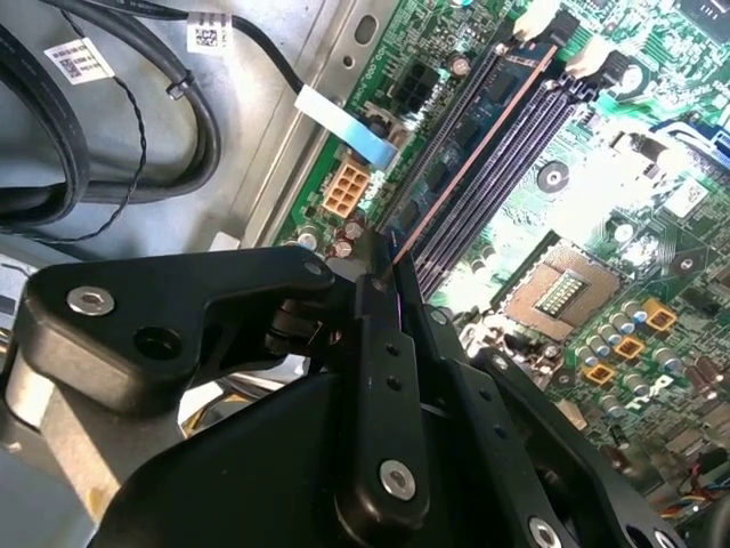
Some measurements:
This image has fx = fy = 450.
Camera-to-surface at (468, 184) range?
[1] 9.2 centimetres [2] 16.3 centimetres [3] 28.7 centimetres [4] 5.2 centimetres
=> 2
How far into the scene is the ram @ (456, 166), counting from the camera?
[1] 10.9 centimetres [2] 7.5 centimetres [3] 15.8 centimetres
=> 3
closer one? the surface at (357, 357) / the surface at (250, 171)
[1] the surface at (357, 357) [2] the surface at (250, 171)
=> 1
